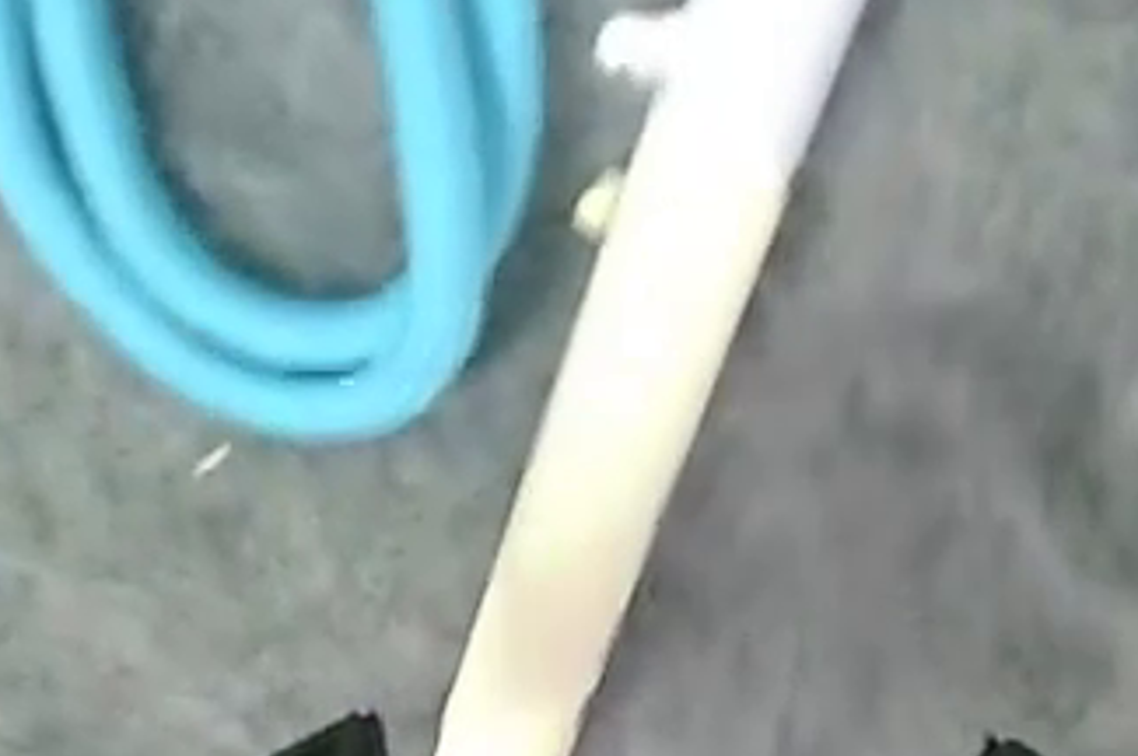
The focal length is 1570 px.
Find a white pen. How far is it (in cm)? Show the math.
Pixel: (670, 281)
Edges: (605, 238), (752, 295)
Size in the image = √((752 - 605)² + (295 - 238)²) = 158 px
Real size ≈ 1.3 cm
Depth = focal length × real size / size in the image = 1570 × 1.3 / 158 = 12.9 cm
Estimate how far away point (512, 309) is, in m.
0.134
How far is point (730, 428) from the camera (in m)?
0.138
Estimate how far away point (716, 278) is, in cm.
12.5
